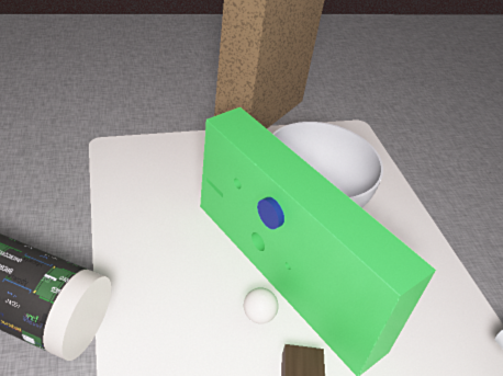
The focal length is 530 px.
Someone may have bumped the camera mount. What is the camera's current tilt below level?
44 degrees

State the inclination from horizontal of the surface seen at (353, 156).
75 degrees

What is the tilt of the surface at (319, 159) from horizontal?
56 degrees

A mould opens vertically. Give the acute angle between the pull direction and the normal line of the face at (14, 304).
46 degrees

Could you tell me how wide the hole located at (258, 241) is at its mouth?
2 cm

